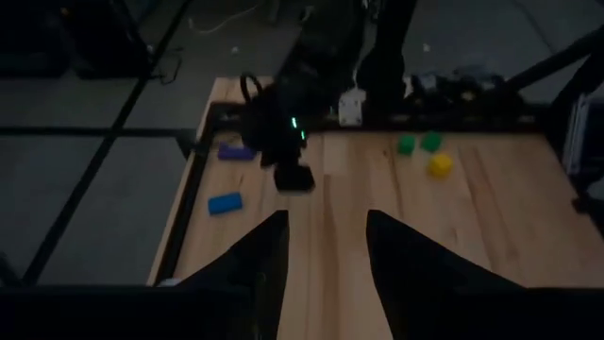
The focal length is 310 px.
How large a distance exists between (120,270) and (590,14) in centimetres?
377.3

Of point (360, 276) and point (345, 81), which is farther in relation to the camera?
point (360, 276)

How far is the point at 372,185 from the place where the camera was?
0.597 metres

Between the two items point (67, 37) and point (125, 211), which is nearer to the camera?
point (125, 211)

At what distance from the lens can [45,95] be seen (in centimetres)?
214.1

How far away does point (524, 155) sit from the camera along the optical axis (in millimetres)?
626

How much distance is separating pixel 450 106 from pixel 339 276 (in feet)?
1.449

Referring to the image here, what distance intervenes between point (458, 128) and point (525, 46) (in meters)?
2.253

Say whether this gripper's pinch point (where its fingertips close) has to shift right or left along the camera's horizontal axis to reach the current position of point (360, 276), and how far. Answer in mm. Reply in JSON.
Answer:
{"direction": "right", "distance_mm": 81}

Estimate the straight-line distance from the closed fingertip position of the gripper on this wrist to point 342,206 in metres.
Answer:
0.470

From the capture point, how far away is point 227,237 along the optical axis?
54.5 centimetres

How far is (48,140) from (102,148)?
1.268 ft

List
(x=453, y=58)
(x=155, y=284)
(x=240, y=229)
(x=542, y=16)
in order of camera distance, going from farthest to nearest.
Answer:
(x=542, y=16)
(x=453, y=58)
(x=240, y=229)
(x=155, y=284)

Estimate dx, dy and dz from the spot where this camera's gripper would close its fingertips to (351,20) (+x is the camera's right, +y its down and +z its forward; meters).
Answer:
(0.048, -0.205, 0.261)

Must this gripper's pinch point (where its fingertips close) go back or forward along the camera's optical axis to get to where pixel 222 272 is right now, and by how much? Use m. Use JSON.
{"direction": "back", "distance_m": 0.047}

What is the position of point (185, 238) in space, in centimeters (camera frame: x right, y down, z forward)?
(-21.3, 11.8, 54.7)

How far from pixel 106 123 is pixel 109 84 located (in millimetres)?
419

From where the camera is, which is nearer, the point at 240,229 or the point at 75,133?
the point at 240,229

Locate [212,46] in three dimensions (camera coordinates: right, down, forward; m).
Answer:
(-0.730, -1.008, 2.434)

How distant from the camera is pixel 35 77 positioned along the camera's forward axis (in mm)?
2271

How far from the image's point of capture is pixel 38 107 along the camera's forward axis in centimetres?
207.6

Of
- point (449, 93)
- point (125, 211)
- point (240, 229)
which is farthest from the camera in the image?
point (125, 211)

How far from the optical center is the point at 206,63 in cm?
230.1

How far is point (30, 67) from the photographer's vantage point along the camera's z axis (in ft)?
7.251

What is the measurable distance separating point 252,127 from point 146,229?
4.300ft

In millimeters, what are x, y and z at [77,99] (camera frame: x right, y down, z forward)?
(-1576, -509, 2106)

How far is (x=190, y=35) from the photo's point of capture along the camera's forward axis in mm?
2552
